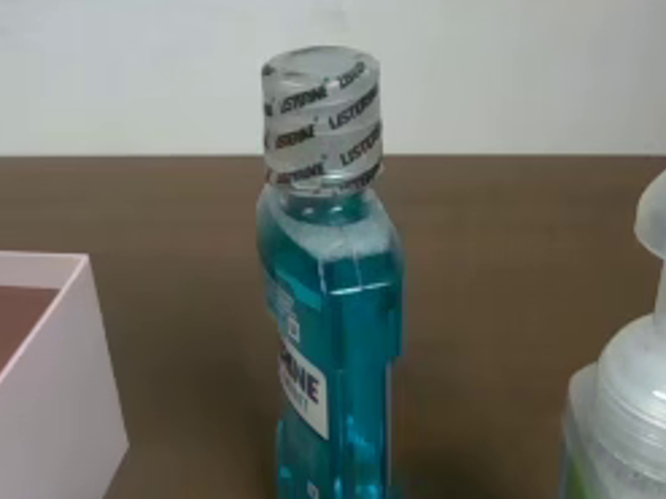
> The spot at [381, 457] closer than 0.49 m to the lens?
yes
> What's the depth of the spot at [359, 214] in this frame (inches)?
about 9.2 in
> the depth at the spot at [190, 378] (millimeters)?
about 404 mm
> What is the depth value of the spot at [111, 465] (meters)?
about 0.349 m
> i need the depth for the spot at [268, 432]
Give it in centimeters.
about 36.9 cm
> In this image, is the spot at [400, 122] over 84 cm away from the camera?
no
